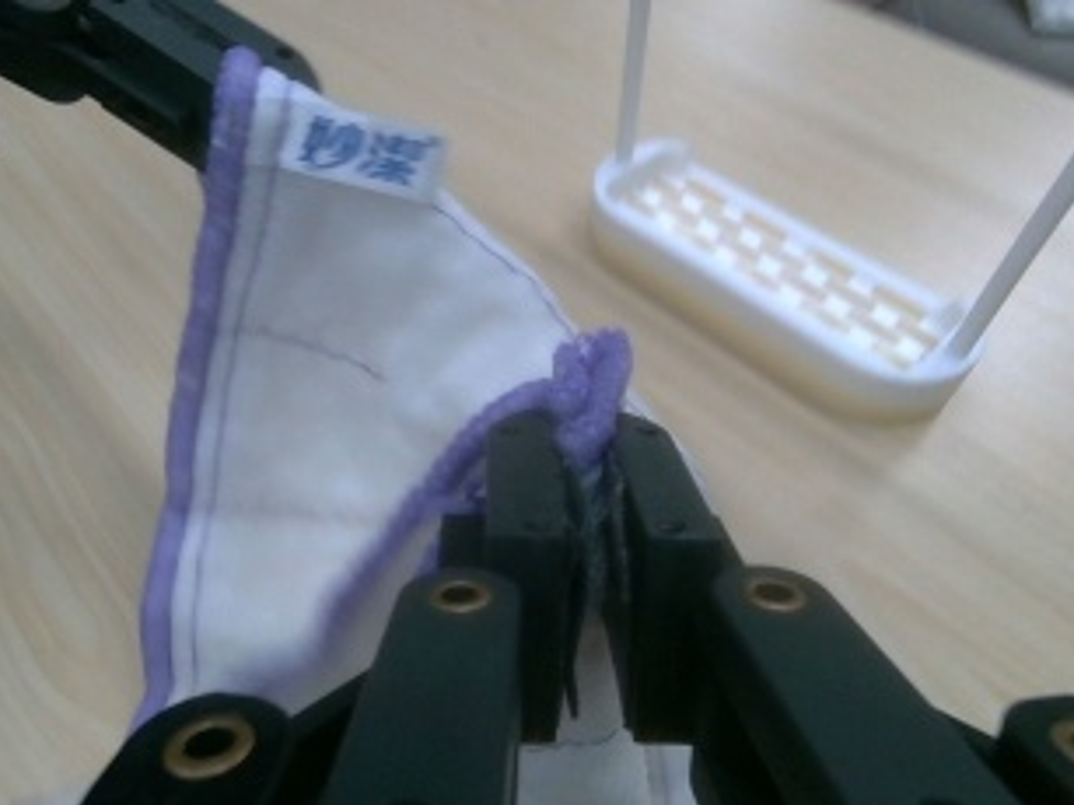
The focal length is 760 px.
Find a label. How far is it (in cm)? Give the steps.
Pixel: (369, 152)
Edges: (356, 183), (373, 118)
Apparent span = sqrt((373 - 356)^2 + (183 - 118)^2) = 67 px
Real span: about 1.2 cm
Depth = focal length * real span / apparent span = 760 * 1.2 / 67 = 13.6 cm
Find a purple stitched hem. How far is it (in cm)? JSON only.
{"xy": [239, 61], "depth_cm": 13.0}
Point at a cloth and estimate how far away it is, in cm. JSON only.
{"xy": [379, 334], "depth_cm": 14.2}
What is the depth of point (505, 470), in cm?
8.7
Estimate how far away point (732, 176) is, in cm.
36.7
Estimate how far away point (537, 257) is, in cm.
33.0
